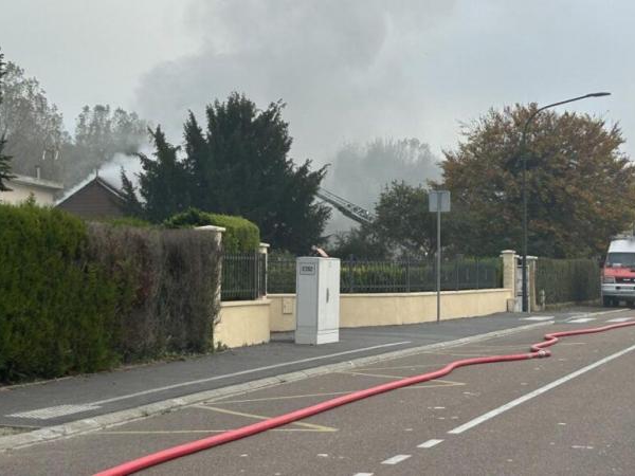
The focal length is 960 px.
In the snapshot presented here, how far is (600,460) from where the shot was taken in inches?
322

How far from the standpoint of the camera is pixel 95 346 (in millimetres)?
14204

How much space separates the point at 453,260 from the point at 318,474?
23.7 m

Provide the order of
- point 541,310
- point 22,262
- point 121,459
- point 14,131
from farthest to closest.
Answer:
point 14,131 > point 541,310 > point 22,262 > point 121,459

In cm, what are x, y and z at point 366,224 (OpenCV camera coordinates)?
(251, -68, 4888)

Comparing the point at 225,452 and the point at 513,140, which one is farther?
the point at 513,140

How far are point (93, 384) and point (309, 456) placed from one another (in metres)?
5.54

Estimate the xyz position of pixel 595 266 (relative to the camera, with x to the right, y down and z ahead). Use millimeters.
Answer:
(14222, 1436, 49000)

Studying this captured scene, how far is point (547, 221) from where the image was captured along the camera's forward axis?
50.8m

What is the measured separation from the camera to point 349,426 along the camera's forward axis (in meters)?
10.1

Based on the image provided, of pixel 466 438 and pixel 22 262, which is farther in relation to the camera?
pixel 22 262

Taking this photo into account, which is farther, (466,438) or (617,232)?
(617,232)

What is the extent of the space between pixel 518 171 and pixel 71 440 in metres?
43.9

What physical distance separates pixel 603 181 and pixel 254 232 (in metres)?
34.6

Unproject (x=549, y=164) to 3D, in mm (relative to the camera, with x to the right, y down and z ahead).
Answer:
(12204, -3864, 50277)

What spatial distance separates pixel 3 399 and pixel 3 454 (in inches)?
121

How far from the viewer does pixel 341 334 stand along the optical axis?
74.1 ft

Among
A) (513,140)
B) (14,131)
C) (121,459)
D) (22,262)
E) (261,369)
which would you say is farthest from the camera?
(14,131)

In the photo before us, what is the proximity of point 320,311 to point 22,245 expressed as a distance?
784 centimetres

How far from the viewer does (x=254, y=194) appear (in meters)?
44.4

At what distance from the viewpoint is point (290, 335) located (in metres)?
22.0

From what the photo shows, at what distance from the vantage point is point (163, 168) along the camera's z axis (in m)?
45.5

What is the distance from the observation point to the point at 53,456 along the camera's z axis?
863 cm
